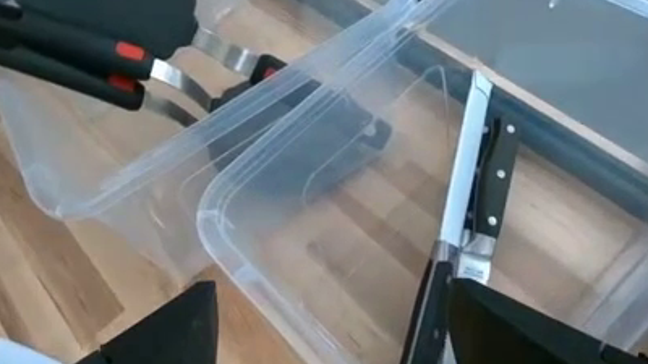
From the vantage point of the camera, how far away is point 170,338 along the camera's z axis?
0.074 meters

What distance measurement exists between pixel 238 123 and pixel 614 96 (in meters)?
0.254

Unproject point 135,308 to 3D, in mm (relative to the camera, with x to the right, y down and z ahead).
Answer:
(-151, 101, 404)

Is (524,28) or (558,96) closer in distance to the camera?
(524,28)

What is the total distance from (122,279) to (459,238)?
267 millimetres

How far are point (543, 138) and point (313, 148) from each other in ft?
0.681

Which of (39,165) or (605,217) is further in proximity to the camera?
(605,217)

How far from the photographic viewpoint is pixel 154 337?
7.5 centimetres

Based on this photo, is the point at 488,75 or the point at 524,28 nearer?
the point at 524,28

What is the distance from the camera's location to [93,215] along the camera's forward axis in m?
0.271

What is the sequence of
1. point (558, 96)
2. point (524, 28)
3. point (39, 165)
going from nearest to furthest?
point (39, 165)
point (524, 28)
point (558, 96)

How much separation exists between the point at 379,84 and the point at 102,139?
0.307 metres

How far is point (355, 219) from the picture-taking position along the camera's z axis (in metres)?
0.419

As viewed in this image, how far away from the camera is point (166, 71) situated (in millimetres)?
388

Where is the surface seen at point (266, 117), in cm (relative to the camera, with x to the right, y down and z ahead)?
(-3.2, -3.6, 29.3)

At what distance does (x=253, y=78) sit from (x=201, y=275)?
0.525 ft

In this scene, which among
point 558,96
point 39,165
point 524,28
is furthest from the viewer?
point 558,96

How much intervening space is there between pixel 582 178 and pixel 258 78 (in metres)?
0.256

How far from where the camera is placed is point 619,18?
0.986 ft

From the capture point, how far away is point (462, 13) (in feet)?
1.090

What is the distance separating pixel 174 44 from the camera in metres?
0.400

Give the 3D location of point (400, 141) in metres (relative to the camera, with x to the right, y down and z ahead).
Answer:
(0.064, -0.034, 0.449)

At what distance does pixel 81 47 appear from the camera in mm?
361
